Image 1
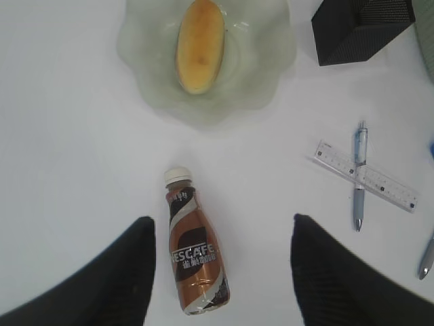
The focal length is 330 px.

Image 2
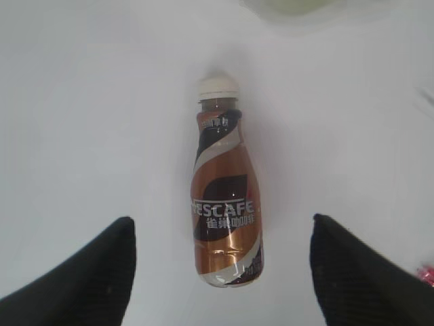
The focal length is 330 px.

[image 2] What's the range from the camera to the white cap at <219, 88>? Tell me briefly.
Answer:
From where the picture was taken, the white cap at <219, 88> is about 10.3in away.
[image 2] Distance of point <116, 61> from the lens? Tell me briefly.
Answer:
Looking through the camera, point <116, 61> is about 11.3in away.
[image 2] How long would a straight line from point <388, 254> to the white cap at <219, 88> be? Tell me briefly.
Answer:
A straight line from point <388, 254> to the white cap at <219, 88> would be 8.9in long.
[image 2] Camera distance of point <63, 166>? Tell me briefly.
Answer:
The depth of point <63, 166> is 12.1in.
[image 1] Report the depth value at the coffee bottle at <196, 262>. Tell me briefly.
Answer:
The distance from the camera to the coffee bottle at <196, 262> is 14.4in.
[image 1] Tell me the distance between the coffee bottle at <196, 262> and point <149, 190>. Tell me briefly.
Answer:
Point <149, 190> lies at a distance from the coffee bottle at <196, 262> of about 4.6in.
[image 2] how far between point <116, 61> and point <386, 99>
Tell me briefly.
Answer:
A straight line from point <116, 61> to point <386, 99> would be 9.3in long.
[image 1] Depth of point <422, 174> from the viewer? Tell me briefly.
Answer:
From where the picture was taken, point <422, 174> is about 18.2in away.
